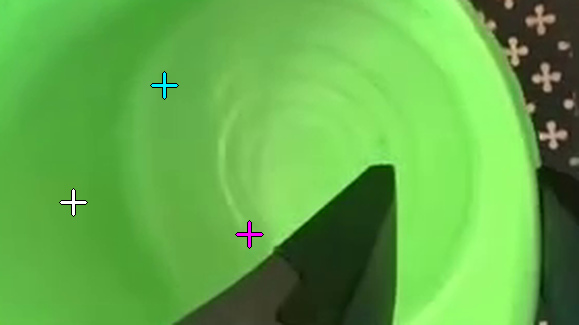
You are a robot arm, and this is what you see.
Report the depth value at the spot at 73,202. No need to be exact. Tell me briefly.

The spot at 73,202 is at a depth of 15 centimetres.

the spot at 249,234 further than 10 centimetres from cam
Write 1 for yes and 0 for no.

1

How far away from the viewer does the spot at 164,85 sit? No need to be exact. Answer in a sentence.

The spot at 164,85 appears at a camera distance of 16 centimetres.

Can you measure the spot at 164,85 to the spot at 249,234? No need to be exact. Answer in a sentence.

The direct distance between the spot at 164,85 and the spot at 249,234 works out to 4 centimetres.

